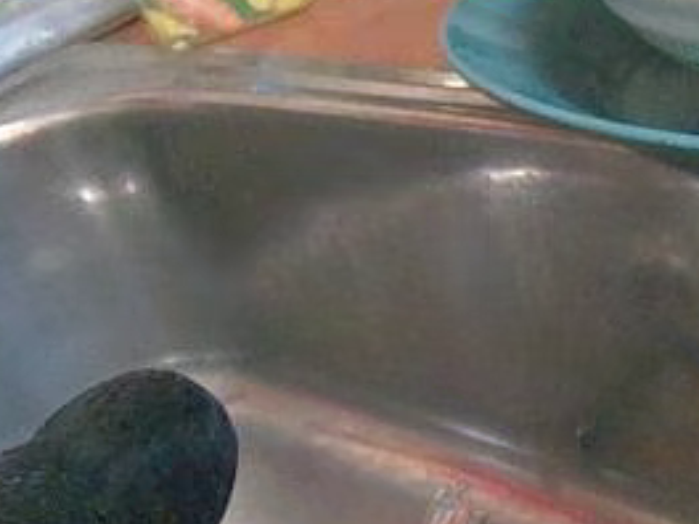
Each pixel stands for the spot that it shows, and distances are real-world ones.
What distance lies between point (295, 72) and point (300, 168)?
0.040 meters

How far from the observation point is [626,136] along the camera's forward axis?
0.671ft

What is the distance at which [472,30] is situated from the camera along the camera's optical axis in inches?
11.20

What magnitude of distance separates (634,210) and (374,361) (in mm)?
153

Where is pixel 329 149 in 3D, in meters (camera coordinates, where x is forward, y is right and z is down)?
(0.390, -0.006, -0.039)

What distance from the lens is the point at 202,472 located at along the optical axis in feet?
0.313

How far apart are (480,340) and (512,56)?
14.0cm

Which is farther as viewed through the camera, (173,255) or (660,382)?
(173,255)

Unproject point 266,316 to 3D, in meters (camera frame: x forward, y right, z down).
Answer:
(0.459, -0.035, 0.024)

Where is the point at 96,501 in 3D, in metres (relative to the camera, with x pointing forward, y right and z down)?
(0.077, -0.018, 0.017)

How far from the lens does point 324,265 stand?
16.63 inches

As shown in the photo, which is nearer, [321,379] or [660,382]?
[660,382]

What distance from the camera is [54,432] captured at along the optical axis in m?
0.086

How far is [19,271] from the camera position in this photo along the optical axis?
45.0 centimetres

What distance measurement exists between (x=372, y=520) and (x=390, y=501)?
10mm

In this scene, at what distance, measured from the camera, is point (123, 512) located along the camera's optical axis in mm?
79

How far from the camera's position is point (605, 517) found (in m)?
0.380

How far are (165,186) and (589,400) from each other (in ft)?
0.626

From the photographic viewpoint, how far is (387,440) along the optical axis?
43.8cm

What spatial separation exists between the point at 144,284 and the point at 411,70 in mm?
154
